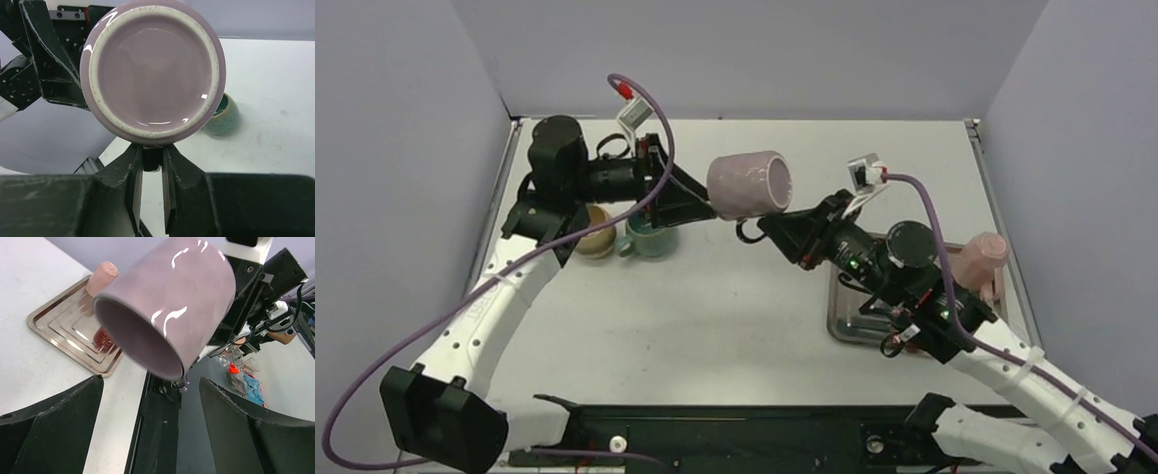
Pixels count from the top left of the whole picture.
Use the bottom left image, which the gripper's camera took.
Operator: Distance of the surface at (37,447) from the lens? Give it in inches.
Robot: It's 2.7 inches away.
Operator: Work out whether the tray located at (64,335) or the surface at (242,417) is the more distant one.
Robot: The tray located at (64,335), by depth.
Operator: need distance the tray located at (64,335) to the surface at (60,465)
Give it in inches.
Robot: Roughly 19.4 inches in a straight line.
Operator: How far does the surface at (31,441) lie from the point of view of this shot? Give it in inches.
Robot: That's 2.6 inches.
